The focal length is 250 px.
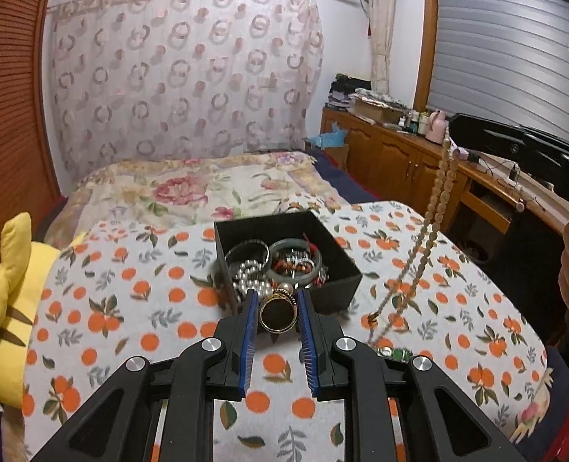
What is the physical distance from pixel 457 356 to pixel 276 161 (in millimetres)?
1341

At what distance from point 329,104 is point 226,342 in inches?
96.33

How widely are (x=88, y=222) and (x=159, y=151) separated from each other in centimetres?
130.6

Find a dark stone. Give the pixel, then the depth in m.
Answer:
[276, 312], 0.125 m

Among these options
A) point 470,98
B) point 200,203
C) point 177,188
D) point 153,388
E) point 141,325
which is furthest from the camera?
point 470,98

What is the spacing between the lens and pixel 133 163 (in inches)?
46.77

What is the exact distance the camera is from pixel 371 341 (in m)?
0.240

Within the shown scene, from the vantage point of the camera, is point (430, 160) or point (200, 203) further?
point (430, 160)

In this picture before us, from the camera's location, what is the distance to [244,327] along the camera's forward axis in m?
0.090

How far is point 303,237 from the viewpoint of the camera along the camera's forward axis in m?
0.344

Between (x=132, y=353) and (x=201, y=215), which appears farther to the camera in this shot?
(x=201, y=215)

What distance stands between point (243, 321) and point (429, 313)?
0.284 meters

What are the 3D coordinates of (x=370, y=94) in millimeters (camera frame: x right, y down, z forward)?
(662, -1049, 1645)

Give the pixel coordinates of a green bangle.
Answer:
(295, 261)

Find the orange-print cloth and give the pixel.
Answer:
[136, 283]

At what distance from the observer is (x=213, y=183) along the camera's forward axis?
1.133 metres

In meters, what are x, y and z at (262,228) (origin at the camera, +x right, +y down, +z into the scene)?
(-0.028, -0.003, 0.317)

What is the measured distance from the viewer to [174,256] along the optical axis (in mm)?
314

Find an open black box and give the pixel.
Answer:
(336, 292)

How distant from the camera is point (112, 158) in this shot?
164.2cm

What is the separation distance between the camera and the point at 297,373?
0.208 m

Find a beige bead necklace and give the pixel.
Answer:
(434, 217)

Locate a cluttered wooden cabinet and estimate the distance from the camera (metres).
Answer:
(401,157), 1.496 metres
